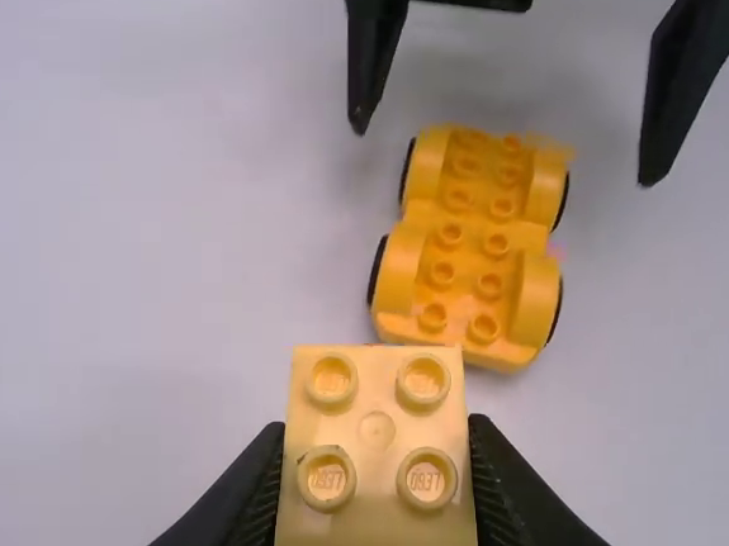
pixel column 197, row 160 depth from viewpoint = 21.5 cm
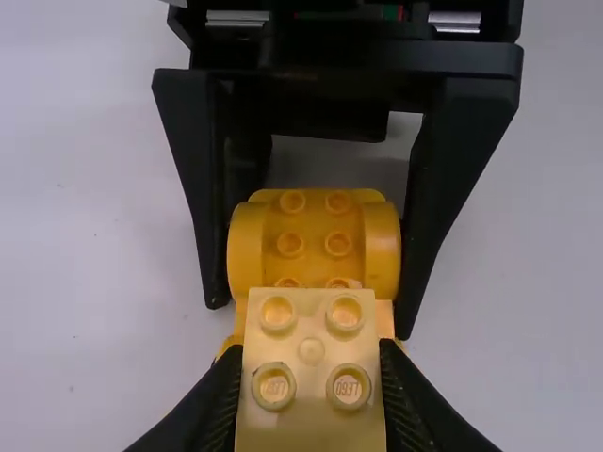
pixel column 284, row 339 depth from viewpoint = 9.0 cm
